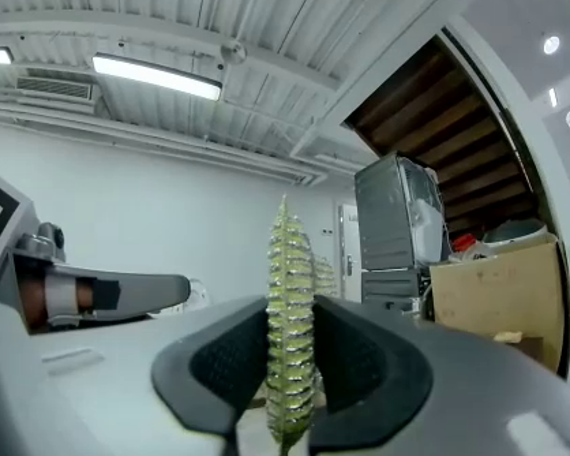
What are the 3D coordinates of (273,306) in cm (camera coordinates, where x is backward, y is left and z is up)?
(-9.4, 0.5, -3.6)

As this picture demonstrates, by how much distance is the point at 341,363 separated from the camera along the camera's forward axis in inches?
3.21

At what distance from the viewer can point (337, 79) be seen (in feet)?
5.361

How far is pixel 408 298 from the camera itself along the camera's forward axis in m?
1.143

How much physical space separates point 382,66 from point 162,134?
2409 millimetres

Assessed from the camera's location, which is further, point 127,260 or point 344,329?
point 127,260

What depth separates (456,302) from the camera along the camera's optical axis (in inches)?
26.47

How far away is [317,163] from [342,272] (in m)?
1.764

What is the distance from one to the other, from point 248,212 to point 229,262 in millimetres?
722

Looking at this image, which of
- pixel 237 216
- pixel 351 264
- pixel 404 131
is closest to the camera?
pixel 404 131

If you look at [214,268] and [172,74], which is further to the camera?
[214,268]

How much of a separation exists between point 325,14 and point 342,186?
2.785 metres

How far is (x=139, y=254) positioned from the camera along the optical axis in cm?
219.3

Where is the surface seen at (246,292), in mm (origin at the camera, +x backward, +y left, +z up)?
(-2621, 495, -830)

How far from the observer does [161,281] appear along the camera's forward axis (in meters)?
0.143

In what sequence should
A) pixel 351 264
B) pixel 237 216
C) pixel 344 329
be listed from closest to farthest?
1. pixel 344 329
2. pixel 237 216
3. pixel 351 264

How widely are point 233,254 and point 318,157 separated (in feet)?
5.467

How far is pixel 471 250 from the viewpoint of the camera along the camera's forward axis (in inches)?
31.78

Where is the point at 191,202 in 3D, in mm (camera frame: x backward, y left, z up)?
(-2539, 1205, 300)

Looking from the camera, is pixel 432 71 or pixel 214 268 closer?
pixel 432 71

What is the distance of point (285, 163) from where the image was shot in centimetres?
263.7

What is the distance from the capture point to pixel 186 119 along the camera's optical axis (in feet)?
7.478

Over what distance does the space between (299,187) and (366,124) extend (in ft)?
4.982
